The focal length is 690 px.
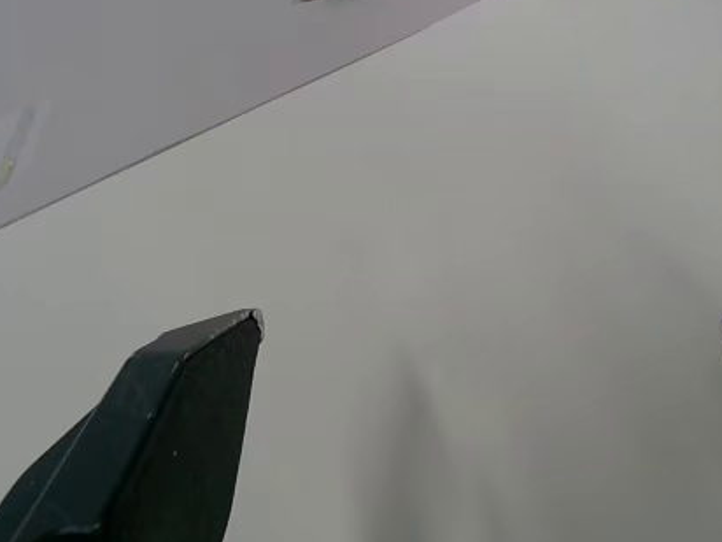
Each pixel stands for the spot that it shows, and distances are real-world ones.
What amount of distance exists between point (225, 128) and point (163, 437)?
217mm

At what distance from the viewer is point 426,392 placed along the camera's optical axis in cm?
16.8

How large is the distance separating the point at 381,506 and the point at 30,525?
0.347ft

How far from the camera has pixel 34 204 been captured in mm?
292

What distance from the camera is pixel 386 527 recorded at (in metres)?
0.153

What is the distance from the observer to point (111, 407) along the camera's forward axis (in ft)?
0.231

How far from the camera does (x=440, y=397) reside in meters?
0.166

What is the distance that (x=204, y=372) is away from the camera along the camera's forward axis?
0.265 ft

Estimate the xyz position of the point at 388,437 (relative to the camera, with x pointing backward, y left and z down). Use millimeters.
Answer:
(-165, -7, 40)

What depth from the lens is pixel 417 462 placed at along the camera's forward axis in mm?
159

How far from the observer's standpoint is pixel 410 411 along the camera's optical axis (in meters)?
0.167

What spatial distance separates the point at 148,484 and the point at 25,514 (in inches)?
0.39

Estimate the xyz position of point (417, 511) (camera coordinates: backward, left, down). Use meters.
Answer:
(-0.153, -0.013, 0.054)

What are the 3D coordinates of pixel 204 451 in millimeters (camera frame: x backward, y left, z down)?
(-79, 17, 20)

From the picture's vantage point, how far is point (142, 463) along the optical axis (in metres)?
0.065
